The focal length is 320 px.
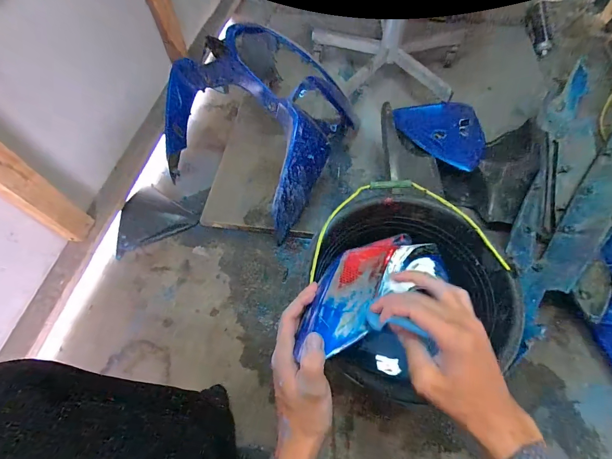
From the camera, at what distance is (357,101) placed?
104.9cm

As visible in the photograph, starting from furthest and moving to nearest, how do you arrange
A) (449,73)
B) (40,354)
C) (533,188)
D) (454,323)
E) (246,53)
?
(449,73) > (246,53) > (533,188) > (40,354) > (454,323)

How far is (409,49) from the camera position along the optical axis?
1.038 metres

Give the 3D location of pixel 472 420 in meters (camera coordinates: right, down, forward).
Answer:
(0.140, 0.161, 0.268)

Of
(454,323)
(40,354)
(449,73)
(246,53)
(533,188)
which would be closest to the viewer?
(454,323)

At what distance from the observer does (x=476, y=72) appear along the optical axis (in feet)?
3.615

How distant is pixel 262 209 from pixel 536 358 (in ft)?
2.291

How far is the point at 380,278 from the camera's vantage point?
39.8 cm

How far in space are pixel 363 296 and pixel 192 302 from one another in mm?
532

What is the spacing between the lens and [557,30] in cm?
121.8

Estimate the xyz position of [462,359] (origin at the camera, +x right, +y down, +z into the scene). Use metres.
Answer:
(0.135, 0.112, 0.274)

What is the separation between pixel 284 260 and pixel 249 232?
0.391 ft

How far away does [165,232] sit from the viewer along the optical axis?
0.840 m

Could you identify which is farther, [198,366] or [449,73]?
[449,73]

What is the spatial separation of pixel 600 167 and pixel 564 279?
38.4 cm

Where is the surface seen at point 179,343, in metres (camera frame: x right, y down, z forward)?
(-0.285, 0.257, 0.715)

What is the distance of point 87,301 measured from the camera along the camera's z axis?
2.439 ft

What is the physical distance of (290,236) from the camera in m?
0.803

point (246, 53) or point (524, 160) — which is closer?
point (524, 160)

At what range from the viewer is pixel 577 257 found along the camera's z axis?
2.187ft

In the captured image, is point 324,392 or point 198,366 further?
point 198,366

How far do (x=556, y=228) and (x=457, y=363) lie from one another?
26.84 inches

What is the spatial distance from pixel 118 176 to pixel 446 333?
833 millimetres
